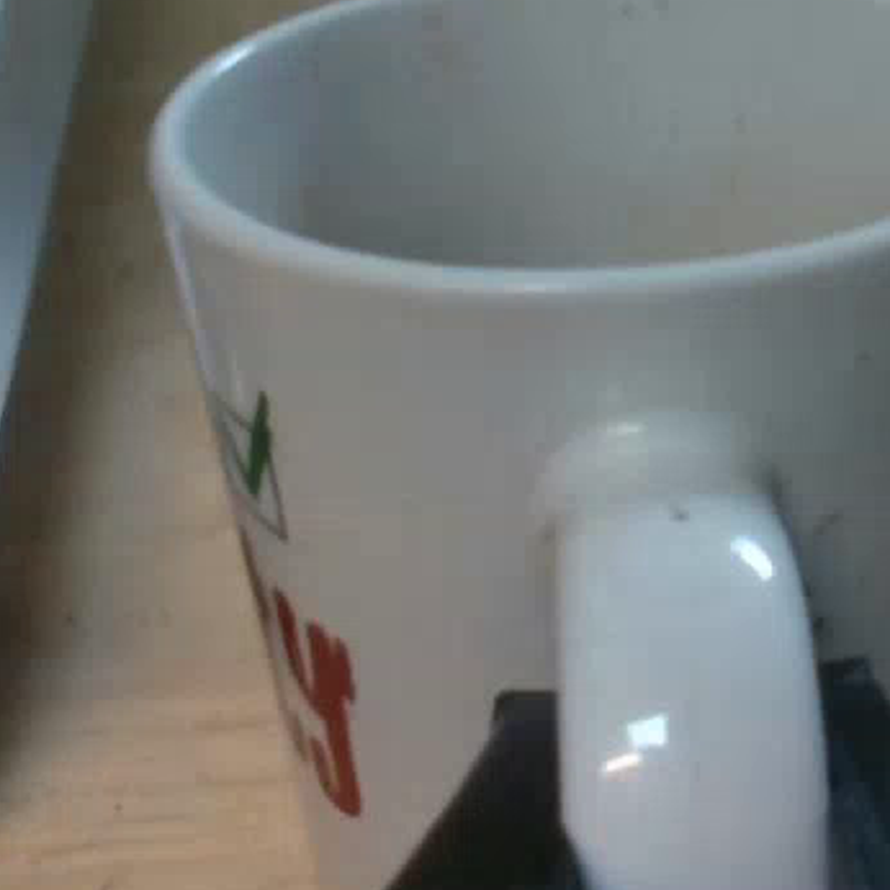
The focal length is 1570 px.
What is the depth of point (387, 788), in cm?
15.6
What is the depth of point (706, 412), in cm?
12.7
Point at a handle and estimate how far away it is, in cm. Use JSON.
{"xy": [690, 744], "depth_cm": 9.2}
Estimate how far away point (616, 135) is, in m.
0.188
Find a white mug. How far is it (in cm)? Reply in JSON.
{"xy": [778, 168], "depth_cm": 18.7}
